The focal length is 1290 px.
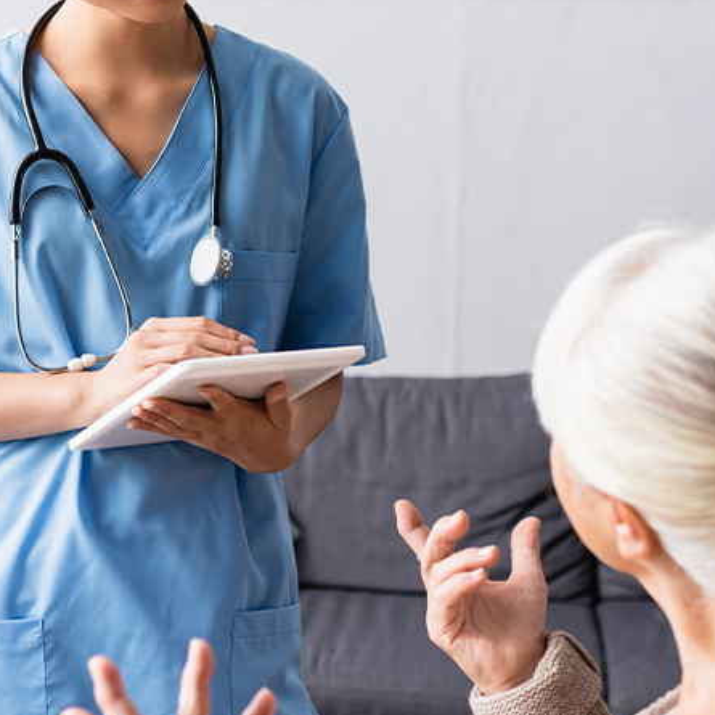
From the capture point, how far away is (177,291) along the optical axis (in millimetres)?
1181

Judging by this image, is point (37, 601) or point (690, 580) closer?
point (690, 580)

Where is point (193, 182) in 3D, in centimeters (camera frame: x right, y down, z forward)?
(-15, -16, 120)

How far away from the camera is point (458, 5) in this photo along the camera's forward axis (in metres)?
3.10

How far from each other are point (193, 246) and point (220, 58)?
0.20 metres

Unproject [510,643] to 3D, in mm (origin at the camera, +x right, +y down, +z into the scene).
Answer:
(123, 233, 1082)

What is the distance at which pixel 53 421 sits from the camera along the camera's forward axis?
1.10 meters

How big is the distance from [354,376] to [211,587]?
1.64 meters

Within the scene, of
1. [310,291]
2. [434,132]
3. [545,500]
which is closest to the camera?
[310,291]

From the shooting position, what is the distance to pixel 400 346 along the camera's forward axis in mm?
3284

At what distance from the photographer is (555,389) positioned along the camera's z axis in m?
0.86

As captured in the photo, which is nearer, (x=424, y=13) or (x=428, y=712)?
(x=428, y=712)

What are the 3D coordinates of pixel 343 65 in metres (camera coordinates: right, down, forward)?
(-0.03, -0.72, 3.13)

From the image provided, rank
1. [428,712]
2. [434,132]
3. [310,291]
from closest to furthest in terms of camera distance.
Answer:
[310,291] → [428,712] → [434,132]

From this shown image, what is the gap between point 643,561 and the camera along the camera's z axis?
872 millimetres

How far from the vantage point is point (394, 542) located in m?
2.57

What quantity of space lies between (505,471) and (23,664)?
1.66 m

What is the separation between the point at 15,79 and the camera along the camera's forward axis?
3.86 feet

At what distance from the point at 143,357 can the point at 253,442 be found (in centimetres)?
13

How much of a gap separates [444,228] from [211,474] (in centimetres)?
211

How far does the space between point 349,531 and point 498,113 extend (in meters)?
1.16

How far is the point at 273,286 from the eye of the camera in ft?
4.01

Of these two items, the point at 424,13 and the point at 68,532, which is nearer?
the point at 68,532
